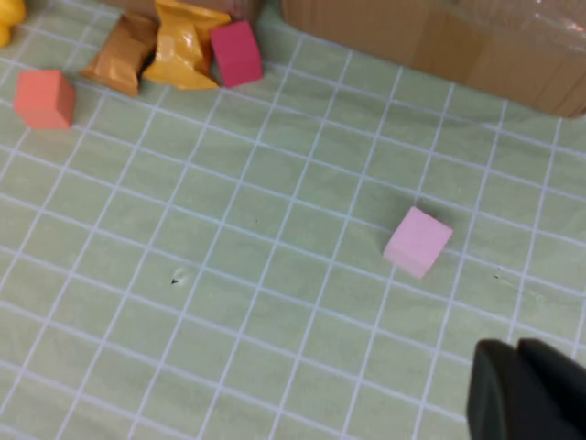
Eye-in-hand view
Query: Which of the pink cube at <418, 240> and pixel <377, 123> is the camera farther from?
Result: That would be pixel <377, 123>.
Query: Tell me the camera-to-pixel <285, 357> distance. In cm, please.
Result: Roughly 41.1 cm from the viewpoint.
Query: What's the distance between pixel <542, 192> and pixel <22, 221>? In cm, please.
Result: Roughly 41.7 cm in a straight line.
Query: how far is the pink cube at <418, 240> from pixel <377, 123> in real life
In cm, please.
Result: Roughly 12.2 cm in a straight line.
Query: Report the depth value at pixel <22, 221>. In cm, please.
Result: The camera is 44.6 cm from pixel <22, 221>.
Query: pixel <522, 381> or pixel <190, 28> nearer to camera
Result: Pixel <522, 381> is nearer.
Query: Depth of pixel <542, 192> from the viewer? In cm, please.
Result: The depth is 45.1 cm.
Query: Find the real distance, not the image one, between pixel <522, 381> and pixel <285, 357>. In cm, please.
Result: It comes to 32.5 cm.
